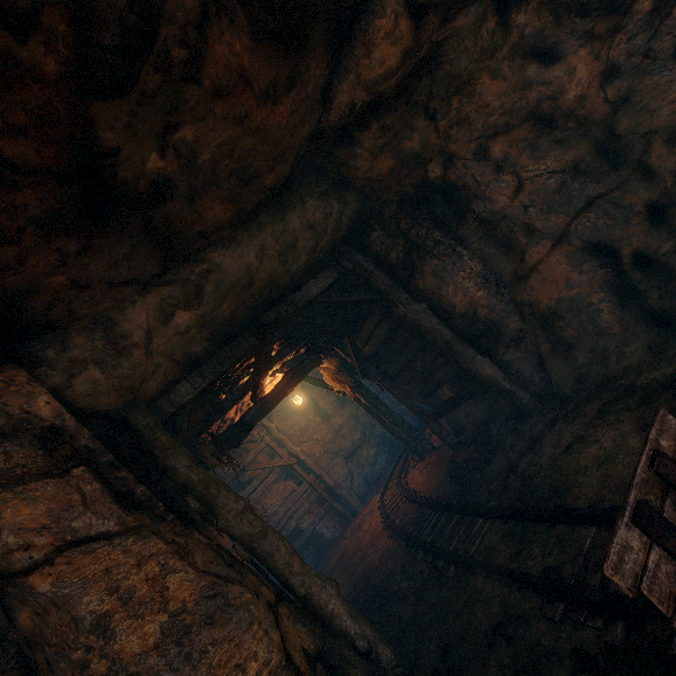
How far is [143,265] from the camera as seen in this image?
4.15 meters

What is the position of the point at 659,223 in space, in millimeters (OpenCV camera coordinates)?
(4138, -1470, 4711)

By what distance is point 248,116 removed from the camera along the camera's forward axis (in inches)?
142

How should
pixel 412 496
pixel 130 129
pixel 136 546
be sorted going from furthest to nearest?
pixel 412 496, pixel 136 546, pixel 130 129

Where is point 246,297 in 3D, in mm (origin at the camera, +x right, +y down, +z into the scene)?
(-1310, -584, 5475)

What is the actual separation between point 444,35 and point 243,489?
12779 mm

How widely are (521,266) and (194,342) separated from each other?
5012 mm

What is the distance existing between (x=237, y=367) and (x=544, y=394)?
5.38 metres

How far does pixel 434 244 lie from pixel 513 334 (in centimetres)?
201

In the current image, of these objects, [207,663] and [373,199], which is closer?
[207,663]

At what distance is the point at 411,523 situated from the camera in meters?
7.09

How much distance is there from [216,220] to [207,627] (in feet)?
13.4

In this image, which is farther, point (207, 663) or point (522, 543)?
point (522, 543)

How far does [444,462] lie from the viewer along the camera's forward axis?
25.9ft

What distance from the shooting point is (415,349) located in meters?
7.27

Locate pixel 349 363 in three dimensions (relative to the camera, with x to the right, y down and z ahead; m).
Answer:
(0.31, 0.67, 9.63)

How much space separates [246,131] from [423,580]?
20.0 feet

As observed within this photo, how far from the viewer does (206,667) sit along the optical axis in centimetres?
299

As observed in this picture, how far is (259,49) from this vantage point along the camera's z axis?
3.32 metres

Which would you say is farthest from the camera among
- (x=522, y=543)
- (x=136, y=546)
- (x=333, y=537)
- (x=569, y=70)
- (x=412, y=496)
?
(x=333, y=537)

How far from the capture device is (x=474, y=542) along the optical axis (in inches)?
183

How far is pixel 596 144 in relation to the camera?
17.9ft

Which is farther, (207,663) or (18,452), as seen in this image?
(18,452)
